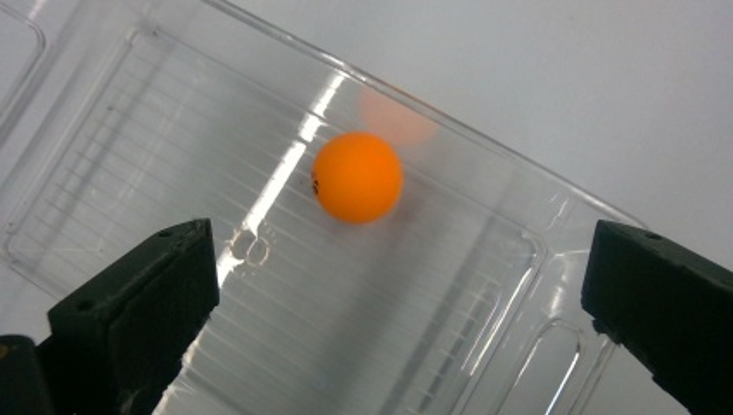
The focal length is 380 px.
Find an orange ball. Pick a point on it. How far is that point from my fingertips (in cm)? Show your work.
Where the fingertips would meet: at (400, 229), depth: about 11.2 cm
Orange ball: at (358, 177), depth: about 15.4 cm
Ahead = object depth - fingertip depth = 15.4 - 11.2 = 4.2 cm
Right of the fingertips: about -1.3 cm
Down from the fingertips: about -1.9 cm
Total distance = sqrt(ahead^2 + right^2 + down^2) = sqrt(4.2^2 + (-1.3)^2 + (-1.9)^2) = 4.8 cm
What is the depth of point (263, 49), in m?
0.21
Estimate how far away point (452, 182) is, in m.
0.19
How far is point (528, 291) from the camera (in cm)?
18.0
